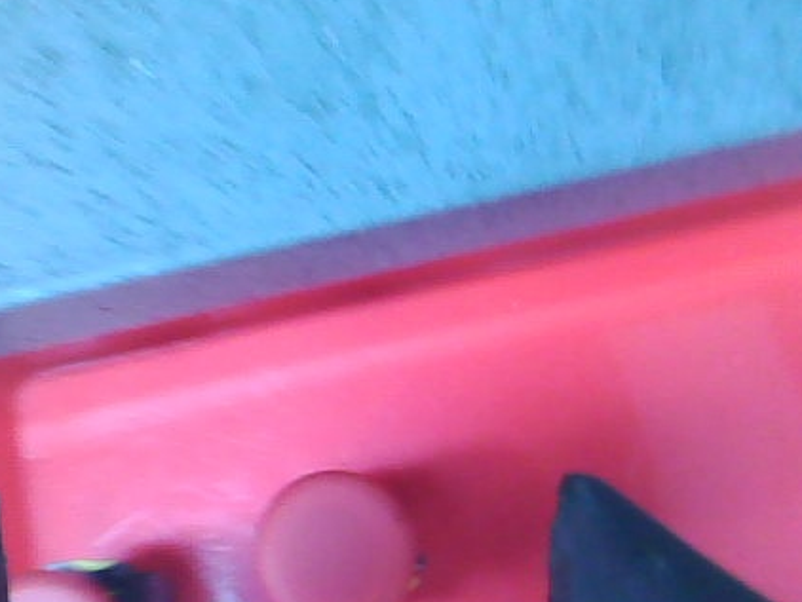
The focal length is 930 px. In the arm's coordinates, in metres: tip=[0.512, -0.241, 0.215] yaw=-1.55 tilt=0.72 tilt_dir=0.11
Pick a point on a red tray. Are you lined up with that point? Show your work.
Red tray: at (662, 380)
Going straight down, the gripper lands at: (336, 598)
Offset right in the image ≈ 0.103 m
Offset up in the image ≈ 0.067 m
Image right, in the arm's axes = (cos(yaw), sin(yaw)) = (cos(-1.55), sin(-1.55)) = (0.021, -1.000)
Image up, in the arm's axes = (-sin(yaw), cos(yaw)) = (1.000, 0.021)
Move = offset right · image right + offset up · image up = 0.103 · (0.021, -1.000) + 0.067 · (1.000, 0.021) = (0.069, -0.102) m
Target = tip + move = (0.512, -0.241) + (0.069, -0.102) = (0.581, -0.343) m
Distance to move = √(0.069² + (-0.102)²) = 0.123 m
Lined up (within 0.02 m)? 0.123 ≥ 0.02, so no
